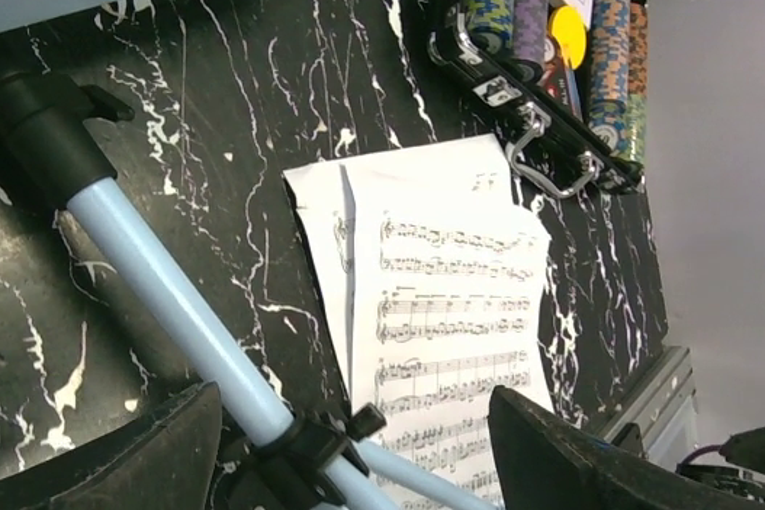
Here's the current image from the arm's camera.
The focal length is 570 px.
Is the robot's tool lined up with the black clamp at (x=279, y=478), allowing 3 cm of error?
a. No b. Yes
a
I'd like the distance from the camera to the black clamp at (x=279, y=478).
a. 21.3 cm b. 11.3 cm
a
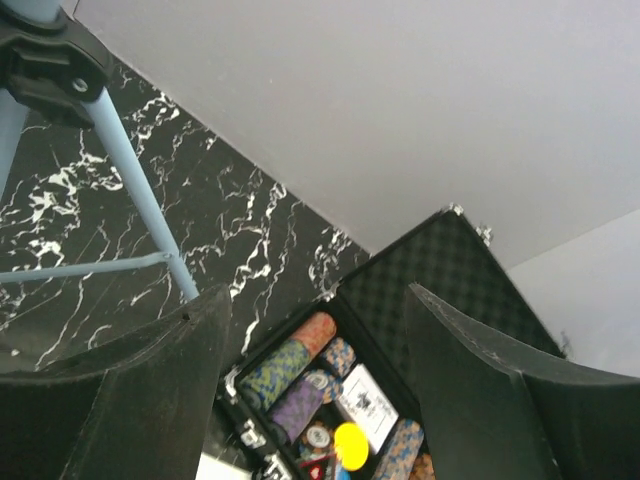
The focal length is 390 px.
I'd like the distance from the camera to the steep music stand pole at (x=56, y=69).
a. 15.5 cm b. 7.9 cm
a
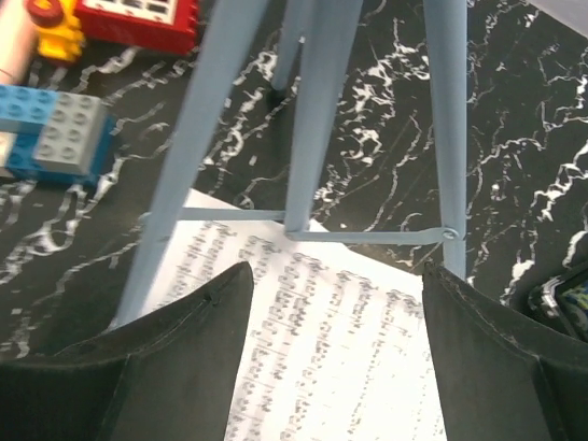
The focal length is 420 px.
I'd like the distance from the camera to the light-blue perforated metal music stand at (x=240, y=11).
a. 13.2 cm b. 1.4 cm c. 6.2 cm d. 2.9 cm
a
